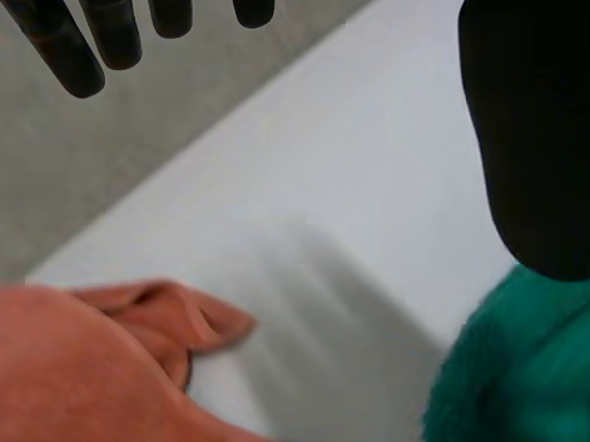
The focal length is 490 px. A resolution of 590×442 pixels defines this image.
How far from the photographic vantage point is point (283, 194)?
418 mm

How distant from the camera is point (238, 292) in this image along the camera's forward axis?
1.156 ft

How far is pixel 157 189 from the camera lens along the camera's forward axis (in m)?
0.581

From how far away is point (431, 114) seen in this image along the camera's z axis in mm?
388

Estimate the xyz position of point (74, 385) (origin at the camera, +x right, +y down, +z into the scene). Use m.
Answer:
(-0.122, 0.091, 0.265)

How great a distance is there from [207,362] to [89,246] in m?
0.321

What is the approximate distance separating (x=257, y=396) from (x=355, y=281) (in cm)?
8.9

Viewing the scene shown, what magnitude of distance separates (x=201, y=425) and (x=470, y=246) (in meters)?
0.181

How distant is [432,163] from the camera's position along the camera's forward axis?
0.346 m

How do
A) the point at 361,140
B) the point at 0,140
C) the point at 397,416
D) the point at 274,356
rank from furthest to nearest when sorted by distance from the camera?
the point at 0,140, the point at 361,140, the point at 274,356, the point at 397,416

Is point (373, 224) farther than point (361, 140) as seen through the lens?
No

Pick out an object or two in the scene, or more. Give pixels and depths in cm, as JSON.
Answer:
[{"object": "orange cloth", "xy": [28, 393], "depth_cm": 25.9}]

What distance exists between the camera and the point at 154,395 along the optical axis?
0.280 meters

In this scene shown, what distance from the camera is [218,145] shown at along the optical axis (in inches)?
22.79

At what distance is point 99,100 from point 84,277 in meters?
0.210

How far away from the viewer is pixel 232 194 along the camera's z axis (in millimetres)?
468

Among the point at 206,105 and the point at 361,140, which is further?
the point at 206,105

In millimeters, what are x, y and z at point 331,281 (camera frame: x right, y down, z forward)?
(23, 38, 315)
